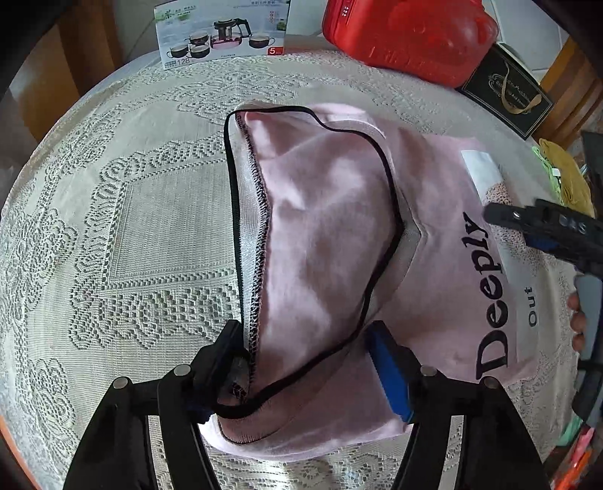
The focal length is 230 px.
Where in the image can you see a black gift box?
(505, 94)

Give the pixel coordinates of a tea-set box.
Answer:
[222, 29]

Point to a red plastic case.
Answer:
[407,38]

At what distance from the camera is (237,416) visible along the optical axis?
8.1cm

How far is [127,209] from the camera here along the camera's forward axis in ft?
0.535

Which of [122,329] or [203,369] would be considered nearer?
[203,369]

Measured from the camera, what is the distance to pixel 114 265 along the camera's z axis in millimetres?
145

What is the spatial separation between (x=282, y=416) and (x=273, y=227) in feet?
0.305

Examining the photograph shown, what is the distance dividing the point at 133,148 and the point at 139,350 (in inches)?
8.46

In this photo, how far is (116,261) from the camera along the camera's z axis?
14.7cm

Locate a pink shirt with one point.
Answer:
(320, 225)

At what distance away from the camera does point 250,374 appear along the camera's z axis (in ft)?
0.304

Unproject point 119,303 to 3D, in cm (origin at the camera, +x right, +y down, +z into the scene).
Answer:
(-14.2, 3.2, 13.7)

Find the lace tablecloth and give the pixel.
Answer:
[150, 225]

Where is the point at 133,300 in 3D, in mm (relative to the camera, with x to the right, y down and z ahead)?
(-127, 29, 139)

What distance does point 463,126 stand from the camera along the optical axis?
11.49 inches

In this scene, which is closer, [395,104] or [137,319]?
[137,319]

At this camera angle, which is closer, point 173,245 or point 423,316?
point 423,316

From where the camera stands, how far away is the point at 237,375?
3.49 inches

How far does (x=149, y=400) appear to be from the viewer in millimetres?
56

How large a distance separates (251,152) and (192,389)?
0.444ft

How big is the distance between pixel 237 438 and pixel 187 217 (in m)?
0.157
